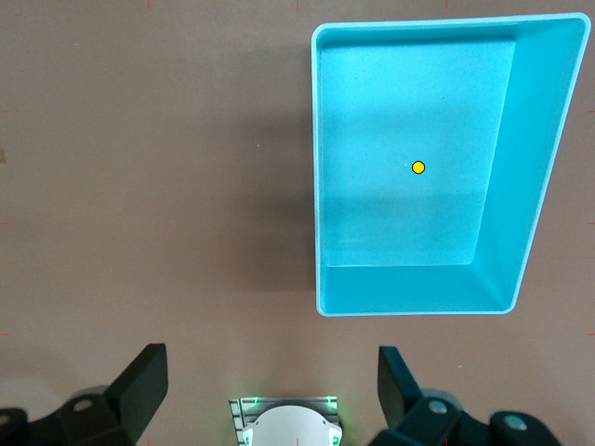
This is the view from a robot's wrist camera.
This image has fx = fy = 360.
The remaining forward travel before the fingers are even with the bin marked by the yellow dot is 31.2 centimetres.
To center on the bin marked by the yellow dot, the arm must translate right.
